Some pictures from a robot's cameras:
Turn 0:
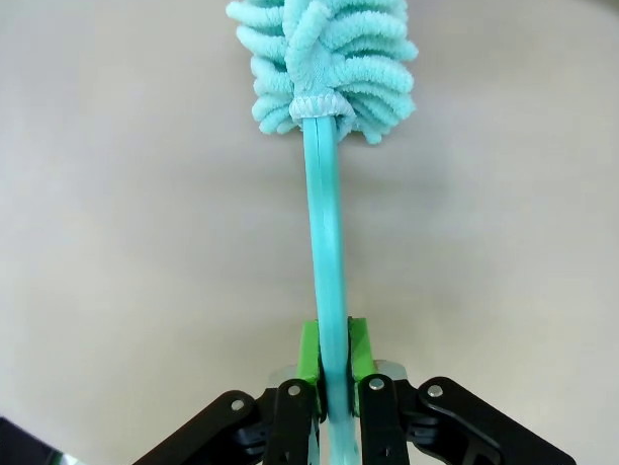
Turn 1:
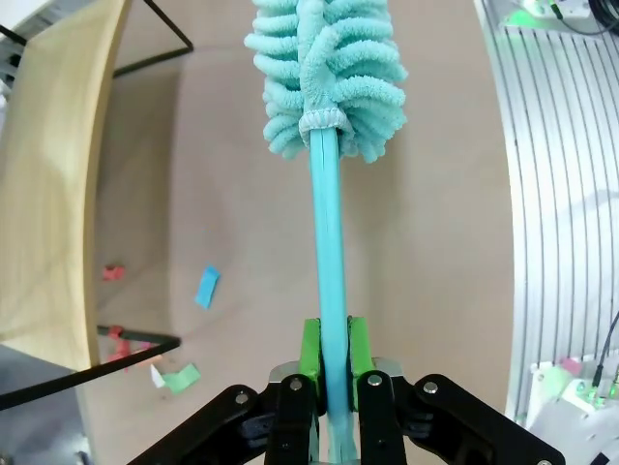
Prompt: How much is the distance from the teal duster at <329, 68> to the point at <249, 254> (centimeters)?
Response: Approximately 30.5 centimetres

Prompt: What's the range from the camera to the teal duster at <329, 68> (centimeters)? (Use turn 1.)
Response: Approximately 11.2 centimetres

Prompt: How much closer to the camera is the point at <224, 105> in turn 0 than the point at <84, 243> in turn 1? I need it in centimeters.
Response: 7.2 centimetres

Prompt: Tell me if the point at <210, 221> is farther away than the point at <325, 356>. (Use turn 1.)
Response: Yes

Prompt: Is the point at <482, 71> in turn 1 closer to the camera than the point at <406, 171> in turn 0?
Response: No

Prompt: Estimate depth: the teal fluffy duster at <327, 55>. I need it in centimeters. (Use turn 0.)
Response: Approximately 11.7 centimetres

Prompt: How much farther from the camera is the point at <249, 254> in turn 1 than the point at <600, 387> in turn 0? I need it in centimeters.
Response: 22.0 centimetres

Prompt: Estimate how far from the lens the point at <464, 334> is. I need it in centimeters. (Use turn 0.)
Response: Approximately 18.4 centimetres

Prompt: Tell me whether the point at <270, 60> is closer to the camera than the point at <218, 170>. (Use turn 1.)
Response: Yes

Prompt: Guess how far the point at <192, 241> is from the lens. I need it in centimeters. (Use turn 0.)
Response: Approximately 19.7 centimetres

